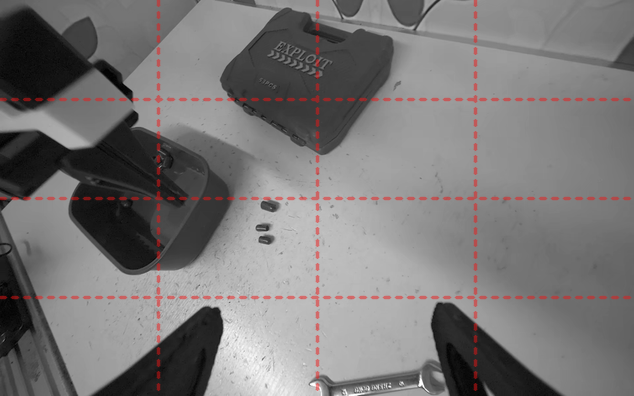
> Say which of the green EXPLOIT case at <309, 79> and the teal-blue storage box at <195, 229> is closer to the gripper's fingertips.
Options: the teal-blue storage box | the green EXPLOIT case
the teal-blue storage box
